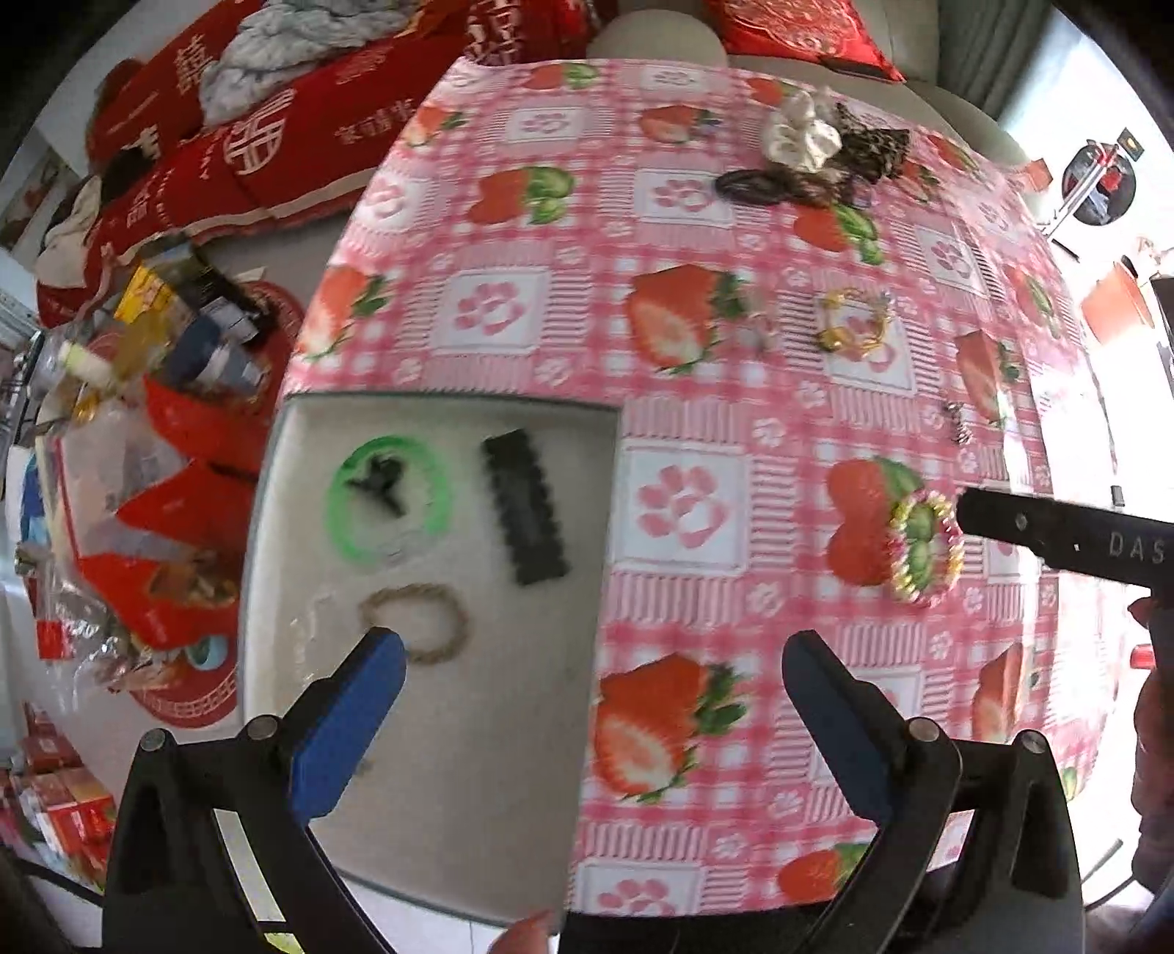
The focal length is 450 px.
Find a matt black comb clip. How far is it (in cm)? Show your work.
Location: (525, 507)
Opposite edges: (505, 433), (544, 582)
Size in the image = √((544 - 505)² + (582 - 433)²) = 154 px
Actual size ≈ 8.1 cm
Distance = focal length × actual size / size in the image = 450 × 8.1 / 154 = 23.7 cm
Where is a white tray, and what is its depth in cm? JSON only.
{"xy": [470, 734], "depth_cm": 21.5}
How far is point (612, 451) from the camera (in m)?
0.241
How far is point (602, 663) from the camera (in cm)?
22.5
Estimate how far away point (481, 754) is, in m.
0.213
